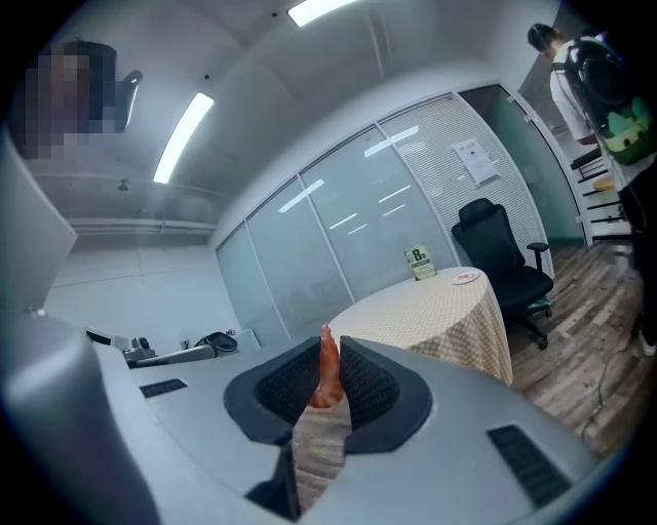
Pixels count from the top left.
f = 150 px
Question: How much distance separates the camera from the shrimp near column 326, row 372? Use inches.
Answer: It's about 3.9 inches away.

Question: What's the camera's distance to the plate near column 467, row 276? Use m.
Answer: I'd say 0.643 metres.

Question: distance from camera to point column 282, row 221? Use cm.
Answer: 187.1 centimetres.

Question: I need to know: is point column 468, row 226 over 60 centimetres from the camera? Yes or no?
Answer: yes

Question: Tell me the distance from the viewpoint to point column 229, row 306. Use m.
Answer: It's about 2.424 metres away.

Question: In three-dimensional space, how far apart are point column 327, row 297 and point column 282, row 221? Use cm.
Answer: I'd say 108.2 centimetres.

